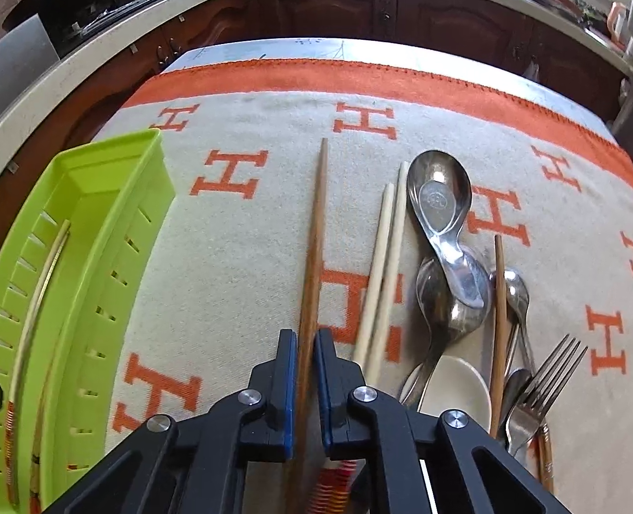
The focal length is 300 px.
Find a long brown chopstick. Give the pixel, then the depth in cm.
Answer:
(317, 207), 16.6 cm

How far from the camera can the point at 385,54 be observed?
0.939ft

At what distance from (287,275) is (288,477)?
0.10 metres

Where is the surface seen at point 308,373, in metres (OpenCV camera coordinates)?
(-0.003, 0.050, 0.119)

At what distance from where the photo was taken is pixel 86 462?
0.08m

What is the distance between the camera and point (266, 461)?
0.213 feet

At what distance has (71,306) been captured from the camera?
0.09m

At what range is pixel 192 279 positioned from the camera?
5.85 inches

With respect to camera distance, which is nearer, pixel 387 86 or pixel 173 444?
pixel 173 444

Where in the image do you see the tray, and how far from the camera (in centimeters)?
[146, 188], 14.4 centimeters

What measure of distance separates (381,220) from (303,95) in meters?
0.15

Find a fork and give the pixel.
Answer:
(549,384)

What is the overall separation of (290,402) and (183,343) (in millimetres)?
79

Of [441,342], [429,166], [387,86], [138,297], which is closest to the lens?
[441,342]

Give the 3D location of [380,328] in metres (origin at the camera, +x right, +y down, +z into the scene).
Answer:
(0.030, 0.033, 0.131)

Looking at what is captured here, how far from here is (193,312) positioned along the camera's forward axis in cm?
14.0

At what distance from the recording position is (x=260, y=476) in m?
0.10

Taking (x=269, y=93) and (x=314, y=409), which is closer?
(x=314, y=409)

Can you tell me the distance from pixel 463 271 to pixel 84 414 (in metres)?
0.20

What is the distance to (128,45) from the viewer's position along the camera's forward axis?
0.884ft

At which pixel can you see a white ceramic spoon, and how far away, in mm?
(458, 389), 106 mm
